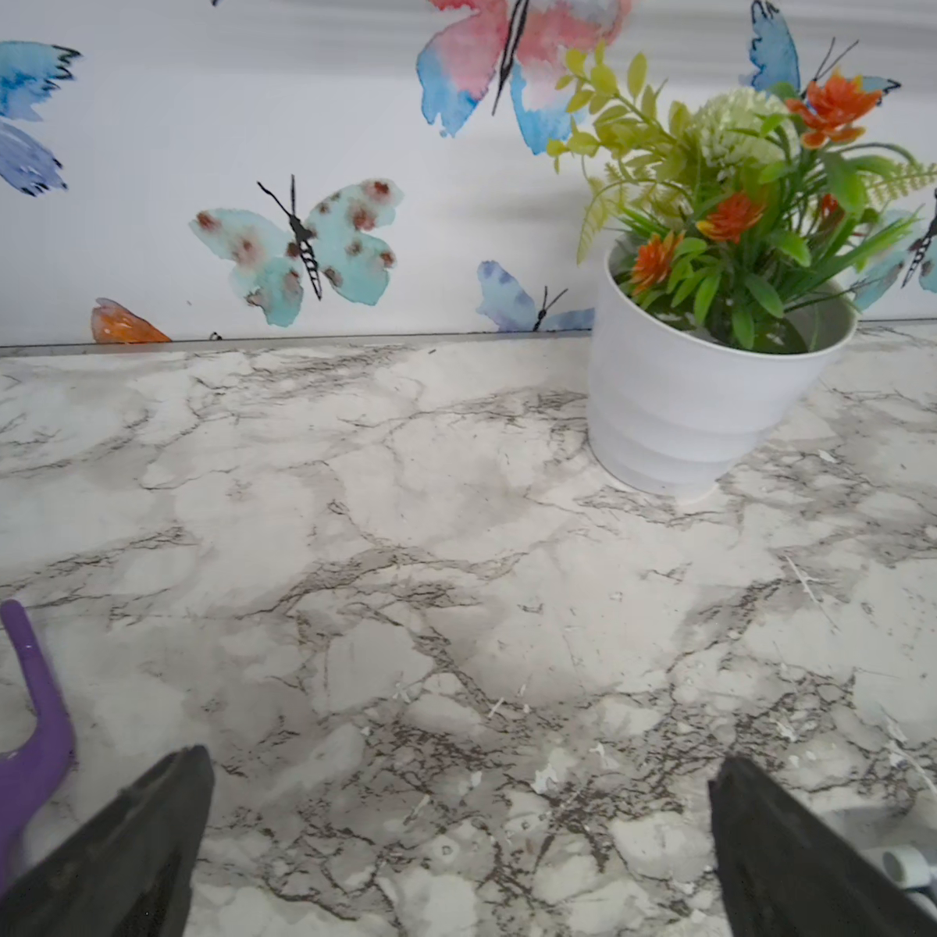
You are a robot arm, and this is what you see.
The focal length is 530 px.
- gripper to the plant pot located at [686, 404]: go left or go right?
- Right.
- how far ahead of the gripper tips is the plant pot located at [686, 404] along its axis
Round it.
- 19 centimetres.
